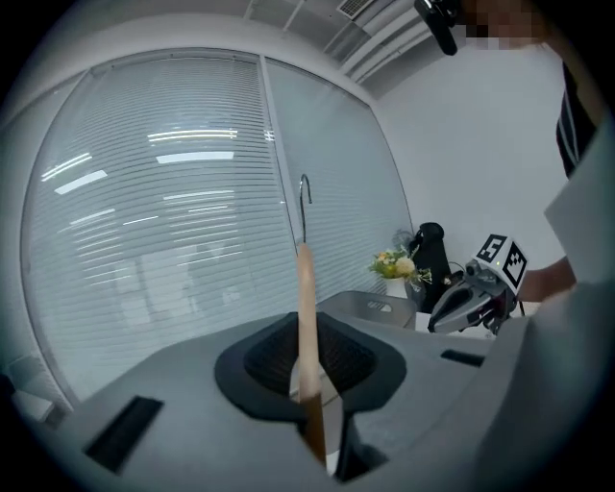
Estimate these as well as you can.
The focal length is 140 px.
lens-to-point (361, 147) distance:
830 millimeters.
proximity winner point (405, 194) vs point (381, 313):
Point (381, 313).
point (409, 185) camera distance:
1073 millimeters.
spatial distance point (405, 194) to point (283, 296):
1313 millimeters.
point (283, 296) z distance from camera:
446 millimeters.
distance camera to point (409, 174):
1051 millimeters.
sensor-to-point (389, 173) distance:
1003 millimeters.
